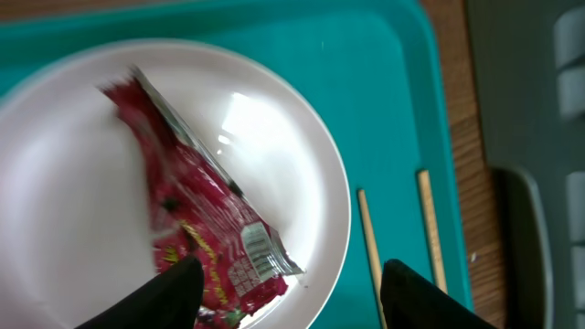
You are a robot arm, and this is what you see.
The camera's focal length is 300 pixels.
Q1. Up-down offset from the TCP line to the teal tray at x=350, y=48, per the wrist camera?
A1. The teal tray is 2.2 inches up.

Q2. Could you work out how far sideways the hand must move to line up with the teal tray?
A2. About 1.5 inches to the right, I think.

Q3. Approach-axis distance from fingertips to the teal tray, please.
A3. I'd say 5.2 inches.

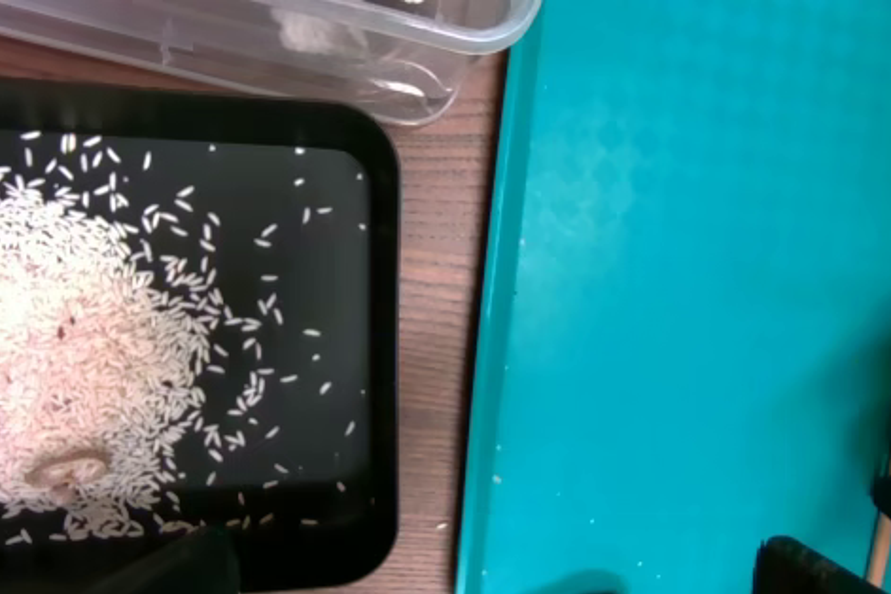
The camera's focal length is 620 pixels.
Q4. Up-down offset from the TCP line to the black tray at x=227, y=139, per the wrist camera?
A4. The black tray at x=227, y=139 is 1.5 inches up.

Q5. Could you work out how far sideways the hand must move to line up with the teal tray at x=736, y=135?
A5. About 4.6 inches to the right, I think.

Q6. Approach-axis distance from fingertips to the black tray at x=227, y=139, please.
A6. I'd say 7.3 inches.

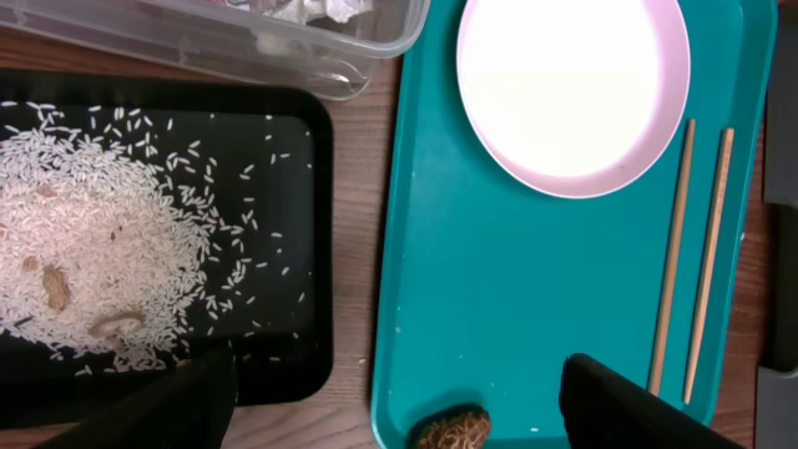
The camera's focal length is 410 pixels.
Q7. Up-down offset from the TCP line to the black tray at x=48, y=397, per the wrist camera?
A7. The black tray at x=48, y=397 is 5.0 inches down.

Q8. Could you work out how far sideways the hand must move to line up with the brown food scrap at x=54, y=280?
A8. About 8.1 inches to the left, I think.

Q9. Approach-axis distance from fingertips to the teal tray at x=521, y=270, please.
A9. I'd say 7.7 inches.

